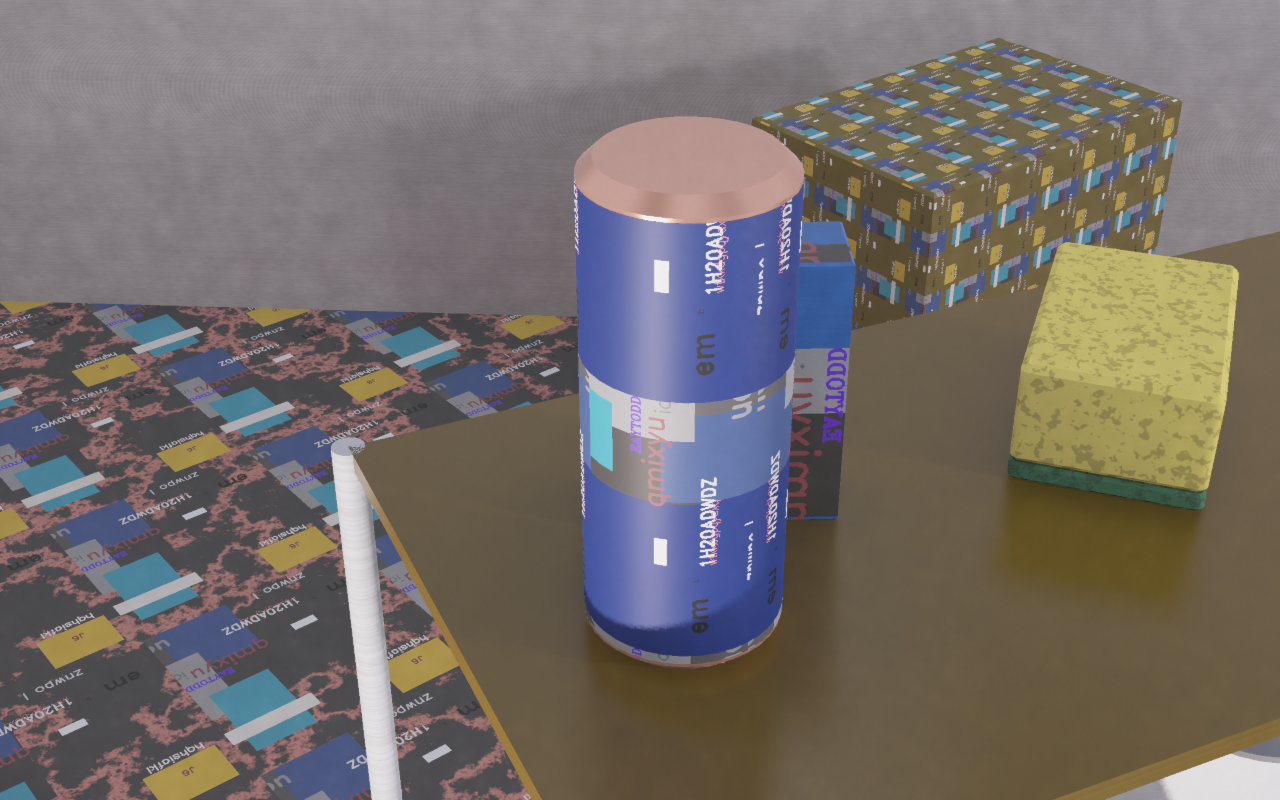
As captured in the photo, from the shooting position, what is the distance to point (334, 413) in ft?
10.161

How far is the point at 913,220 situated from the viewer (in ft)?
7.235

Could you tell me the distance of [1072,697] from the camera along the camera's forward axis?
427mm

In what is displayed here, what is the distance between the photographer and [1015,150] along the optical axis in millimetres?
2284

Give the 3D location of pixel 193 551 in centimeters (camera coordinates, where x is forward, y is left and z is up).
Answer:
(273.7, 72.4, -24.6)

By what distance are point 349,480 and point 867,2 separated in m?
2.662

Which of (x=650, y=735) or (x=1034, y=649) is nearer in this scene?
(x=650, y=735)

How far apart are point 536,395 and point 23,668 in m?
1.054

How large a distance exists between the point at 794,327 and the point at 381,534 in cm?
243.1

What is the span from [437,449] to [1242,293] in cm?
30.0

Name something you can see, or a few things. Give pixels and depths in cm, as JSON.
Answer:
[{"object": "can", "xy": [686, 383], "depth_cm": 38.7}]

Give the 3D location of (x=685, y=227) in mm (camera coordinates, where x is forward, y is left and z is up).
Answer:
(367, -10, 37)

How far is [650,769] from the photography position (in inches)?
15.97

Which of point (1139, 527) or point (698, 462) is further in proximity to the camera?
point (1139, 527)

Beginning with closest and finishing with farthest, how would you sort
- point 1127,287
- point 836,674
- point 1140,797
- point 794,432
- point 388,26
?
point 836,674 < point 794,432 < point 1127,287 < point 1140,797 < point 388,26

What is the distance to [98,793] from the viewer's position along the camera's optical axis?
2.274m

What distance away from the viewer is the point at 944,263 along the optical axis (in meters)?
2.234

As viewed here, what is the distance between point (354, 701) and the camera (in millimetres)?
2429
